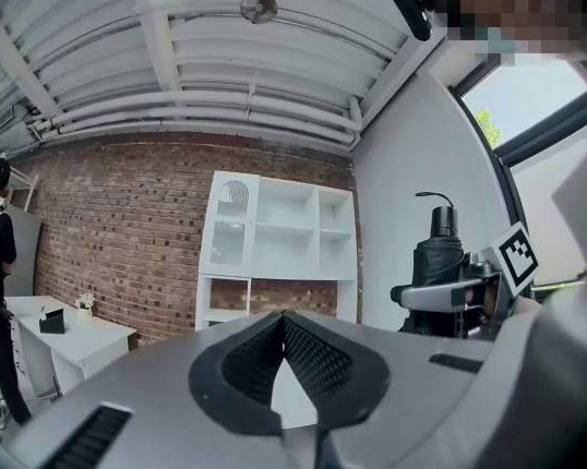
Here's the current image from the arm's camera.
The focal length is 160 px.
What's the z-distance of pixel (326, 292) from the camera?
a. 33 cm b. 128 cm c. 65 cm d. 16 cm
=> b.
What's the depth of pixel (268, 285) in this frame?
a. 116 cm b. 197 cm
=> a.
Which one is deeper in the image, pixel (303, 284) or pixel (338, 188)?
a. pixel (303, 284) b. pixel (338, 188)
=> b.
